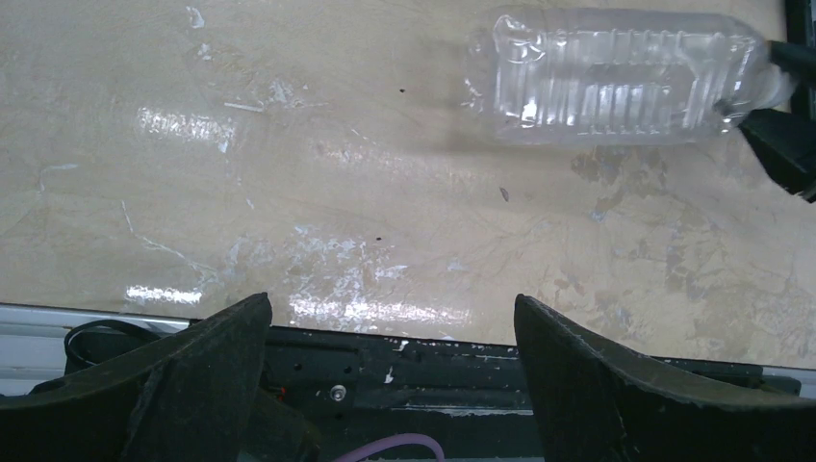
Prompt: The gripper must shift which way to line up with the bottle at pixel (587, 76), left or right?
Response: right

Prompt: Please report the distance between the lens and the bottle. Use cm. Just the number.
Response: 30.4

